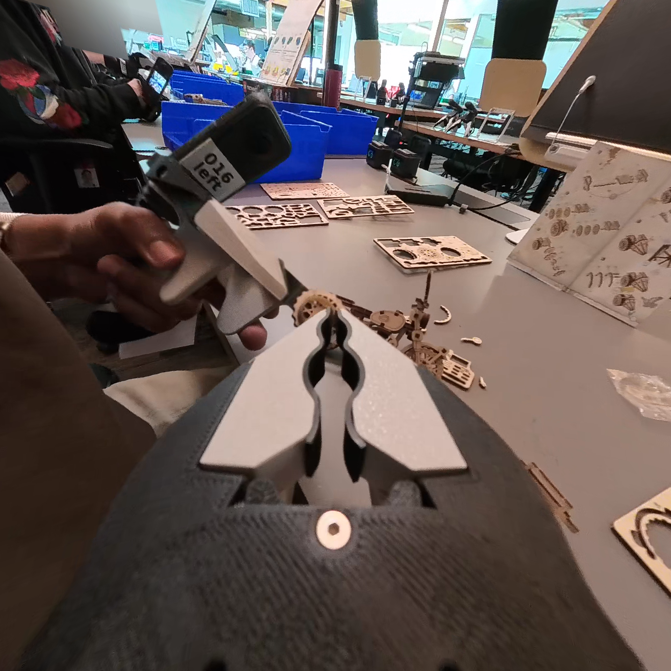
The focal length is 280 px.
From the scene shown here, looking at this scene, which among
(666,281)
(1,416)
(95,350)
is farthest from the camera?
(95,350)

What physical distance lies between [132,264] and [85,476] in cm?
12.5

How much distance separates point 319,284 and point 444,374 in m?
0.171

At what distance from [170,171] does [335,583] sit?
0.185m

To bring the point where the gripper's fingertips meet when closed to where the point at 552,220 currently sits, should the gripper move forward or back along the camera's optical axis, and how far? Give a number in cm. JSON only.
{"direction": "forward", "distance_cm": 23.6}

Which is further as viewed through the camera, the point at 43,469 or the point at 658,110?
the point at 658,110

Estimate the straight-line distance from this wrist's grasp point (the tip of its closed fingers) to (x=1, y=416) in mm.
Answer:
161

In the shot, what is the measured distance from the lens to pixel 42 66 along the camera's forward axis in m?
0.696

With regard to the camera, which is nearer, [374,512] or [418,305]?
[374,512]

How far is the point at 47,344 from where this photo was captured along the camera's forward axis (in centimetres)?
14.9

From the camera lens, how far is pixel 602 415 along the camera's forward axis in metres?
0.234

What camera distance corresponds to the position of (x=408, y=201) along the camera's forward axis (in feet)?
1.982

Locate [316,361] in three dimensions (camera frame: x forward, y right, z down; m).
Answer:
(0.100, -0.007, 0.009)

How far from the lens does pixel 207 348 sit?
110.1 centimetres

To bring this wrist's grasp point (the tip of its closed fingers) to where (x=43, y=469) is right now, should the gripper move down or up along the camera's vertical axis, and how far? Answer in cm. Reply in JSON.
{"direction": "down", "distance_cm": 7.7}

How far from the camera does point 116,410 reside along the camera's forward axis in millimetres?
194

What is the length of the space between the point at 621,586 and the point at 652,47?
1.917ft

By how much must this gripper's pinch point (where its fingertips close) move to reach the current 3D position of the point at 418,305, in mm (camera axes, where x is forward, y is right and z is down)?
(61, 63, -9)

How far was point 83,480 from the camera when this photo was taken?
0.478 feet

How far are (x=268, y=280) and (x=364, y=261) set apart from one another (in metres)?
0.280

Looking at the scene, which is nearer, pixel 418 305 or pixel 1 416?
pixel 1 416

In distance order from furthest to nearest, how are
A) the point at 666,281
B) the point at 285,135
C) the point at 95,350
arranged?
the point at 95,350
the point at 666,281
the point at 285,135

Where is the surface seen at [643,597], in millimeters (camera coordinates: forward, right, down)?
(146, 160, 136)

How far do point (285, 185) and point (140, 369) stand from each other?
0.925 m

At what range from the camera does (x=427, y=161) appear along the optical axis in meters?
2.376

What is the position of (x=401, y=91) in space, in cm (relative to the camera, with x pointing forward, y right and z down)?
(259.8, 61.1, -224.9)

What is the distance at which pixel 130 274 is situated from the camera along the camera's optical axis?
179 mm
